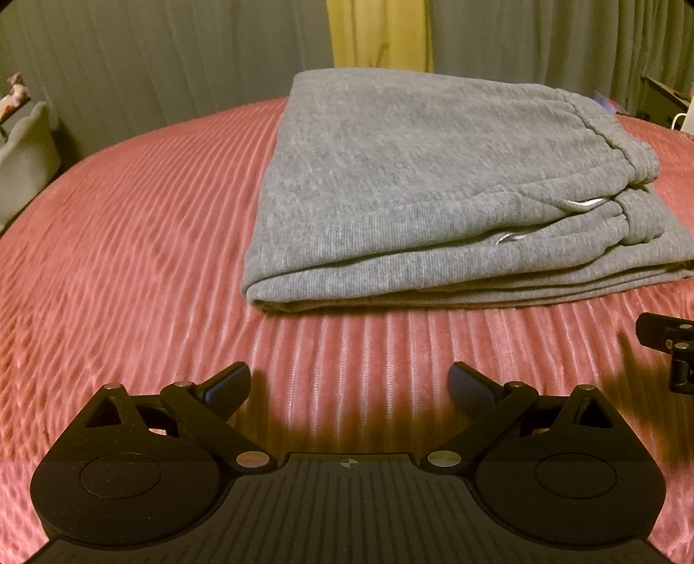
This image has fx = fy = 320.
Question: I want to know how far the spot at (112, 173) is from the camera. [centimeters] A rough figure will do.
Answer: 35 cm

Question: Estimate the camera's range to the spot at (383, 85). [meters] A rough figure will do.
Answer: 0.24 m

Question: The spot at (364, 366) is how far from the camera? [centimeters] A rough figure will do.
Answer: 16 cm

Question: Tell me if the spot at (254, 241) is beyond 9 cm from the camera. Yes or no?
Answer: yes

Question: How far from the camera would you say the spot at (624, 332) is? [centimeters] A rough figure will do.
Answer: 16 cm

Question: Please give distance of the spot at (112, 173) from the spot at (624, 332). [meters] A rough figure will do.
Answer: 0.59 m

